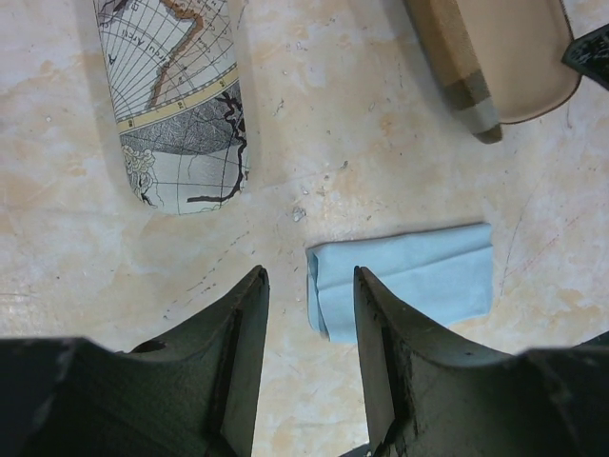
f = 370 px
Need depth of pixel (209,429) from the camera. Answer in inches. 2.7 in.
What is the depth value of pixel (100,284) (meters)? 0.199 m.
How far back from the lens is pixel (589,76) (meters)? 0.206 m.
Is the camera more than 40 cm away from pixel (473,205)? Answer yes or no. No.
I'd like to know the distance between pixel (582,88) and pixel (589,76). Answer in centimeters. 11.1 cm.
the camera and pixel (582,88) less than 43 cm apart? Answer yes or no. Yes.
